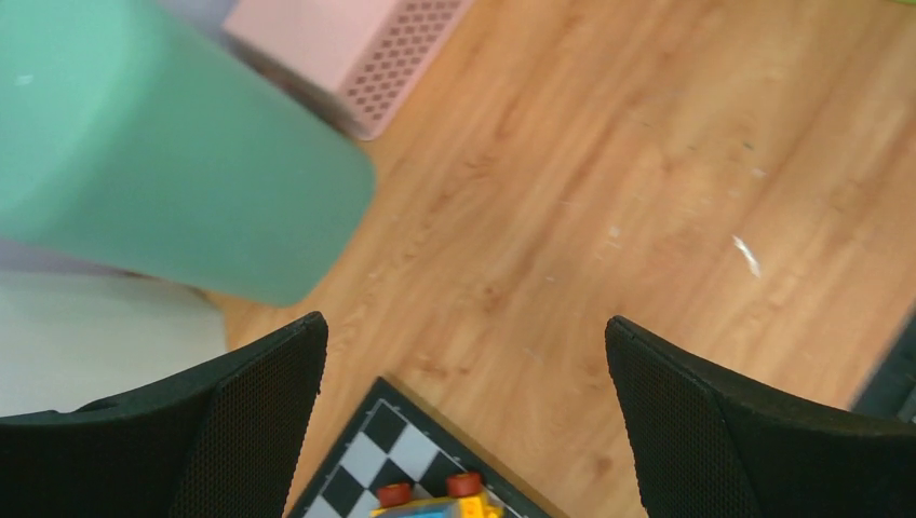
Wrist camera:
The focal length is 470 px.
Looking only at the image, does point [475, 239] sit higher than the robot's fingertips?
Yes.

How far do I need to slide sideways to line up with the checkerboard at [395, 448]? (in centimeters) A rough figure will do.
Left: 6 cm.

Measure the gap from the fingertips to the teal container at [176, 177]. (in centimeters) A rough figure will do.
28 cm.

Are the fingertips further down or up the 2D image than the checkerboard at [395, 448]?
Up.

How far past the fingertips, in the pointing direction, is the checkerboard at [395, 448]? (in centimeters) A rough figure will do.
6 cm.

